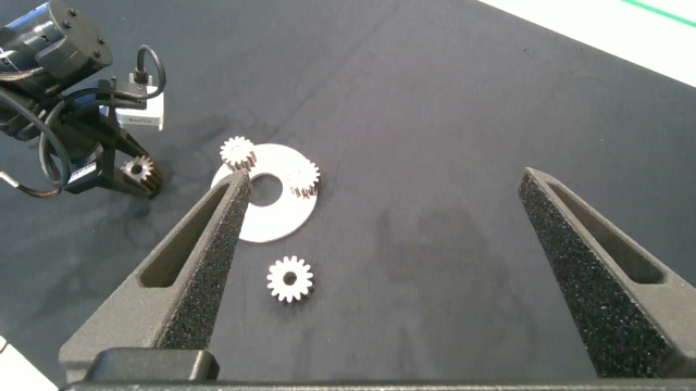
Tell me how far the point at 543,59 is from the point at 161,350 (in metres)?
0.66

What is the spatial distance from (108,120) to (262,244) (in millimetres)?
219

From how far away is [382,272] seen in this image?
16.69 inches

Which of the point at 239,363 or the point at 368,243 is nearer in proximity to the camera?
the point at 239,363

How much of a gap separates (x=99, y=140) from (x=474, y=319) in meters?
0.46

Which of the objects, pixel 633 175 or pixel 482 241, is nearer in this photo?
pixel 482 241

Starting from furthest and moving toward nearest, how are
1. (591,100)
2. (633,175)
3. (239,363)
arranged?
(591,100)
(633,175)
(239,363)

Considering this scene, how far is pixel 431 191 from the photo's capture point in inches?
18.47

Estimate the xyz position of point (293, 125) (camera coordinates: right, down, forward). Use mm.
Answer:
(-87, -103, 513)

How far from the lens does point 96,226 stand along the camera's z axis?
449 millimetres

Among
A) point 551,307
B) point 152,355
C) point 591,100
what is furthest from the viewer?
point 591,100

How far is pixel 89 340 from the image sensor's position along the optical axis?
0.07m

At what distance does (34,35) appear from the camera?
0.29 m

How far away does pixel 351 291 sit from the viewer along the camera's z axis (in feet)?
1.36

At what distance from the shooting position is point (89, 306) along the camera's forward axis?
408 mm

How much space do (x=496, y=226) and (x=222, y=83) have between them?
0.45m

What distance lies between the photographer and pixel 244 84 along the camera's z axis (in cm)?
54.6

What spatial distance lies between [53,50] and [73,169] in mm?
122

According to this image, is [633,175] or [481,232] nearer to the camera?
[481,232]

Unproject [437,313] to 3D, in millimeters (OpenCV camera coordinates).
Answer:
(97, 135, 404)

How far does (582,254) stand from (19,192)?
24.87 inches

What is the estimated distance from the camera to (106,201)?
46.3 cm

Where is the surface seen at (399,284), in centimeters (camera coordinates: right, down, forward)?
(5.5, 10.4, 41.8)
